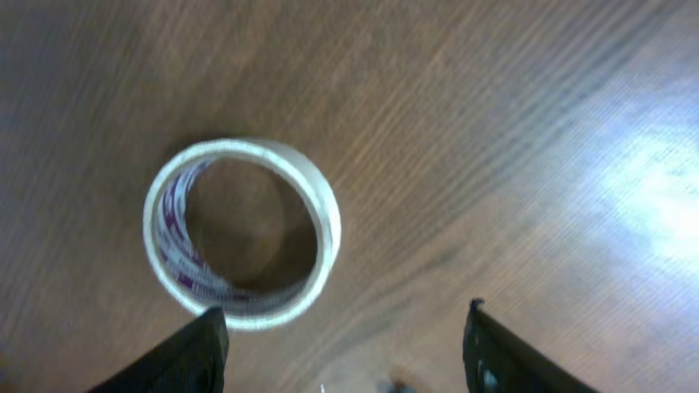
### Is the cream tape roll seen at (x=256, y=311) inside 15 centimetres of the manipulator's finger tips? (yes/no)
yes

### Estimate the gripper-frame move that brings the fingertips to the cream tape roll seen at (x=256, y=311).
4.5 centimetres left, 5.3 centimetres down and 6.2 centimetres forward

